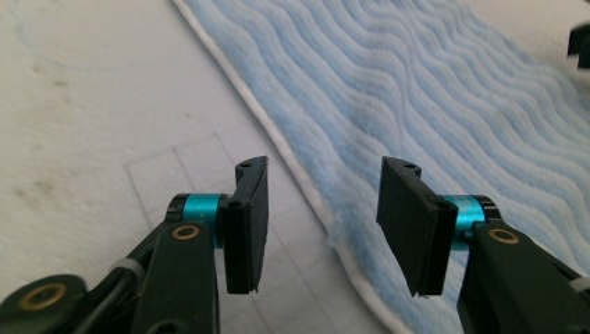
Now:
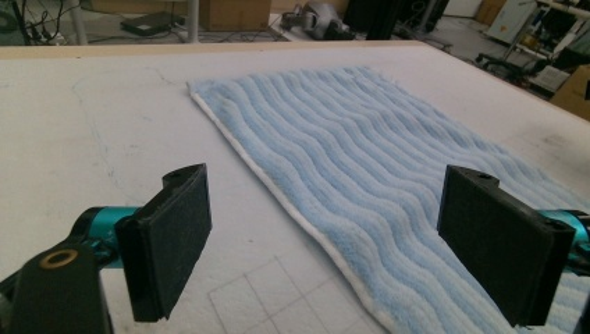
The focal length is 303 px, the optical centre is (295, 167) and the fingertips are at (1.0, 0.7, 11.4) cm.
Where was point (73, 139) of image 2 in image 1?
out of view
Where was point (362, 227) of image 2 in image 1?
[316, 121]
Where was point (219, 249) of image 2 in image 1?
[147, 120]
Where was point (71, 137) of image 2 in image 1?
out of view
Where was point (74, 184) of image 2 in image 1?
out of view
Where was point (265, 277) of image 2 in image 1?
[198, 153]
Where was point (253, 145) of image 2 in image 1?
[206, 12]
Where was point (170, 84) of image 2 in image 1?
out of view
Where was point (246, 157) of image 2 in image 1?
[196, 25]
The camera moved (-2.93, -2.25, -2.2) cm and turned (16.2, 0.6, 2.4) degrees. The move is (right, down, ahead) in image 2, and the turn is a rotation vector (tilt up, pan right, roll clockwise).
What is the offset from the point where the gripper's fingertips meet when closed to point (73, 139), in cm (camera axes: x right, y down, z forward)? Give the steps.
In image 1: out of view, so can't triangulate
Estimated depth: about 19.7 cm
Right of the camera: about -14.6 cm
Down from the camera: about -1.8 cm
From the fingertips = (right, down, depth) - fingertips = (-14.6, -1.8, 19.7) - (1.0, 0.7, 11.4) = (-15.6, -2.5, 8.3) cm
Between the fingers? no
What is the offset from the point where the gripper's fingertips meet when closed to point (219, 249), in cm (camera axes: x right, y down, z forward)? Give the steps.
In image 1: (147, 120)
Lens distortion: small
With the camera's turn undone = (147, 120) rotated by (-16.2, -0.6, -2.4) degrees = (143, 213)
Disparity in x = 143 - 219 = -76 px
Pixels from centre = 143 - 295 = -152 px
Depth = (focal length * move right - pixels from centre * move ahead) / disparity = (303 * (-2.93) - (-152) * (-2.2)) / (-76) = (-887.79 - 334.4) / (-76) = -1222.19 / (-76) = 16.1 cm
Right of the camera = (x - centre x) * depth / focal length = (219 - 295) * 16.1 / 303 = -4.0 cm
Down from the camera = (y - centre y) * depth / focal length = (249 - 167) * 16.1 / 303 = 4.4 cm
From the fingertips = (right, down, depth) - fingertips = (-4.0, 4.4, 16.1) - (1.0, 0.7, 11.4) = (-5.0, 3.7, 4.7) cm
Between the fingers? no
